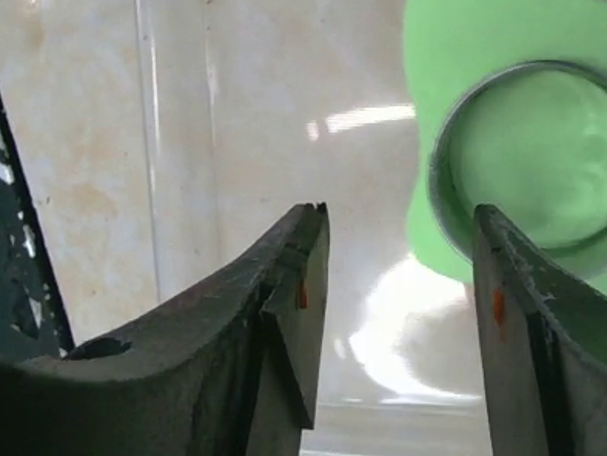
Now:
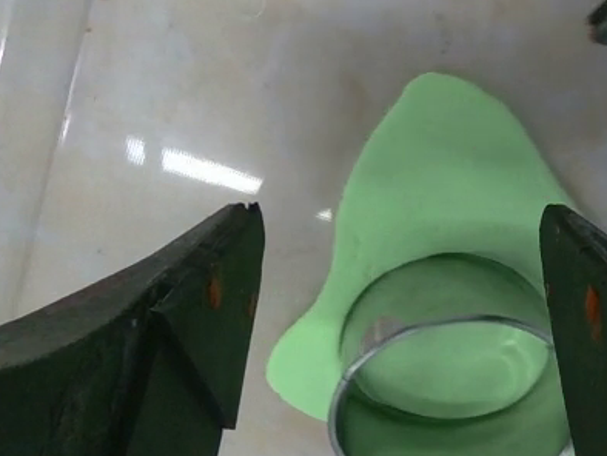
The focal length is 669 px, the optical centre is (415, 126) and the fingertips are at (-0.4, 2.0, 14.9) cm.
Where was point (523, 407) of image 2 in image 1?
out of view
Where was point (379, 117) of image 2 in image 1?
[404, 4]
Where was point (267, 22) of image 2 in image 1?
out of view
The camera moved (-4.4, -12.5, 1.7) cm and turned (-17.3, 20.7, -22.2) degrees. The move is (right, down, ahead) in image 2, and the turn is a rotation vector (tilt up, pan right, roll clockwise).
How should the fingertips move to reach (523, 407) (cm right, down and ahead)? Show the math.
In image 1: out of view, so can't triangulate
Estimated depth ≈ 20.8 cm
Right of the camera = (x − centre x) × depth ÷ focal length = (523 − 415) × 20.8 ÷ 669 = 3.4 cm
Down from the camera = (y − centre y) × depth ÷ focal length = (407 − 126) × 20.8 ÷ 669 = 8.7 cm
Offset = (right, down, depth) − fingertips = (3.4, 8.7, 20.8) − (-0.4, 2.0, 14.9) = (3.8, 6.7, 5.9) cm
Is that point where the fingertips would close? no
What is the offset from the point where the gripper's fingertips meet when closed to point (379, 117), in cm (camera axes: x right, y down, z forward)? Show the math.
In image 1: (404, 4)
Lens distortion: small
With the camera's turn undone = (404, 4) rotated by (17.3, -20.7, 22.2) degrees = (241, -283)
Disparity in y = -283 − 117 = -400 px
Pixels from centre = -283 − 126 = -409 px
Depth = (focal length × move down − pixels from centre × move ahead) ÷ disparity = (669 × (-12.5) − (-409) × 1.7) ÷ (-400) = (-8362.5 − (-695.3)) ÷ (-400) = -7667.2 ÷ (-400) = 19.2 cm
Right of the camera = (x − centre x) × depth ÷ focal length = (379 − 415) × 19.2 ÷ 669 = -1.0 cm
Down from the camera = (y − centre y) × depth ÷ focal length = (117 − 126) × 19.2 ÷ 669 = -0.3 cm
Offset = (right, down, depth) − fingertips = (-1.0, -0.3, 19.2) − (-0.4, 2.0, 14.9) = (-0.6, -2.3, 4.3) cm
Is that point where the fingertips would close? no
